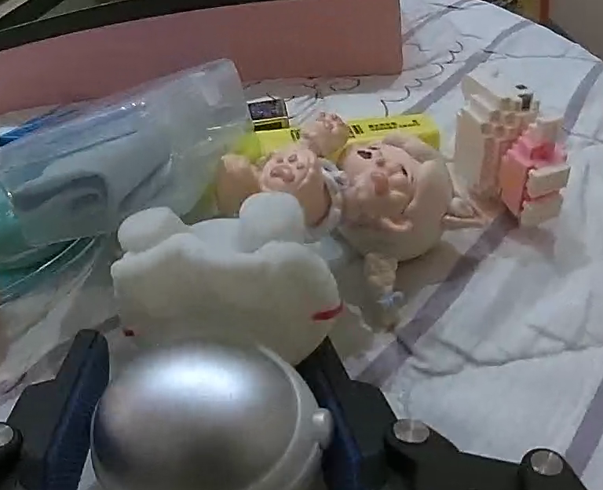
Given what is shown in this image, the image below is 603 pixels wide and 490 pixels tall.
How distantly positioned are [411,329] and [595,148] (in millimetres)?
132

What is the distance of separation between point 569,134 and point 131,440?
210 mm

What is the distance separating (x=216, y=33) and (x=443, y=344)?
201 millimetres

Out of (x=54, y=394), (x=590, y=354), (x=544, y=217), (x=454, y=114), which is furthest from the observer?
(x=454, y=114)

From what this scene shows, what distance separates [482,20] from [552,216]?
0.22 meters

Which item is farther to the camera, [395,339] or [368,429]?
[395,339]

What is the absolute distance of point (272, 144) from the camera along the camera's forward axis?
0.595 ft

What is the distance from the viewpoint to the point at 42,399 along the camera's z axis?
0.08m

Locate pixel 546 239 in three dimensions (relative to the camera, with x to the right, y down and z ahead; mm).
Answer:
(83, -1, 148)

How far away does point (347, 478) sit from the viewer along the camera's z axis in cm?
7.8

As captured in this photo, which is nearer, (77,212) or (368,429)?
(368,429)

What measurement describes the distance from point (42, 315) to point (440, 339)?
4.86 inches

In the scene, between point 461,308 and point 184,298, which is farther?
point 461,308

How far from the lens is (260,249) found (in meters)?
0.10

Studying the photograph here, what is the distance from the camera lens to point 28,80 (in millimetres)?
262

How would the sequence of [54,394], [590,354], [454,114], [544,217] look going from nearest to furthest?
[54,394]
[590,354]
[544,217]
[454,114]

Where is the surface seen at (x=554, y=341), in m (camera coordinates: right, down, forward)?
(0.072, 0.027, 0.120)

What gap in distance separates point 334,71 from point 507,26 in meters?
0.15

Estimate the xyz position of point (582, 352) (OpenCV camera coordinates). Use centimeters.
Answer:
(8.0, 3.0, 11.6)

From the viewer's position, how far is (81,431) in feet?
0.27

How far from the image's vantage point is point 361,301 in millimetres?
140

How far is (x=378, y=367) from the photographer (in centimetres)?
12.3

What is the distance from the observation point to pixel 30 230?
12.3 cm
